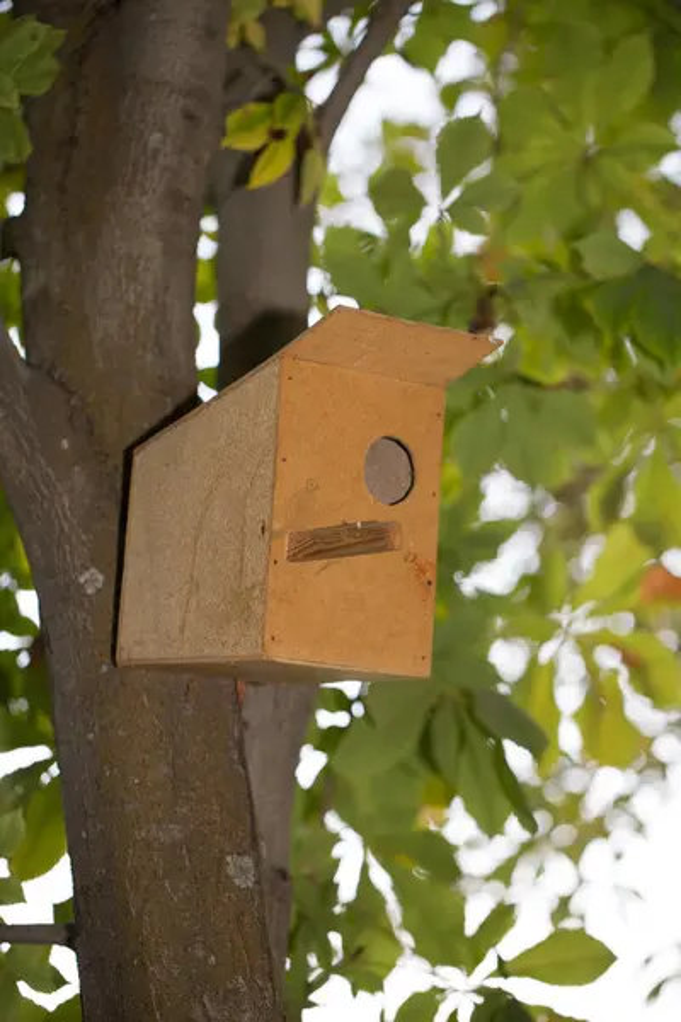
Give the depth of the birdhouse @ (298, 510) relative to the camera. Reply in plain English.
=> 1.52 meters.
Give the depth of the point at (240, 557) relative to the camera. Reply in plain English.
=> 1.55 meters.
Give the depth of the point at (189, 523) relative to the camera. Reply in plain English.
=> 1.65 meters.
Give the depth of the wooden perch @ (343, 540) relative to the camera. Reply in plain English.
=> 1.43 meters.
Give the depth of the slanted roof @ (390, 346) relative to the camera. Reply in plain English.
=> 1.53 meters.
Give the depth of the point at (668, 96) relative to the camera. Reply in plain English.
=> 2.18 meters.
